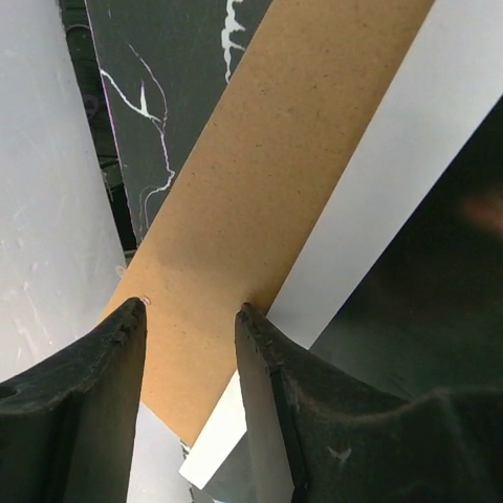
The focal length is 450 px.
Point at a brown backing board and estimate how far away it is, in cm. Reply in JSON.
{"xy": [299, 102], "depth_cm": 9.8}
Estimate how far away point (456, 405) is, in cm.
3.3
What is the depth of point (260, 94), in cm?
10.3
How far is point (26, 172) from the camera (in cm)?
21.0
